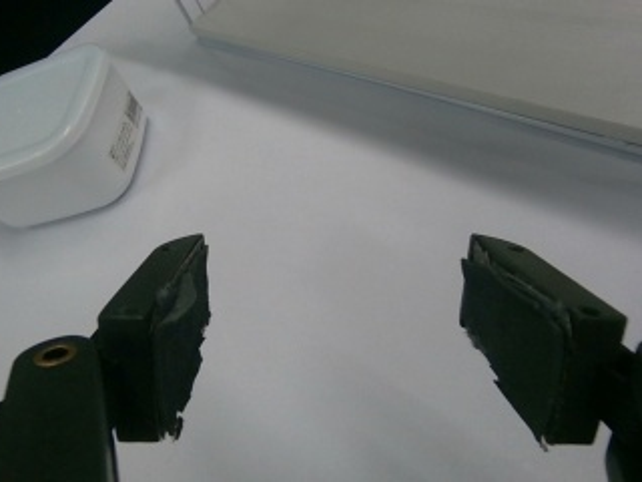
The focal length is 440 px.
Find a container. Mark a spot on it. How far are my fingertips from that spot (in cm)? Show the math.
Where the fingertips would meet: pixel (332, 266), depth: about 11.2 cm
Container: pixel (43, 145), depth: about 25.3 cm
Forward = object depth - fingertip depth = 25.3 - 11.2 = 14.1 cm
Right of the fingertips: about -15.8 cm
Down from the fingertips: about -6.2 cm
Straight-line distance = sqrt(forward^2 + right^2 + down^2) = sqrt(14.1^2 + (-15.8)^2 + (-6.2)^2) = 22.1 cm
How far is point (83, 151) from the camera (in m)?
0.26
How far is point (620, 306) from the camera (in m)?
0.17
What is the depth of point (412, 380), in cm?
18.2
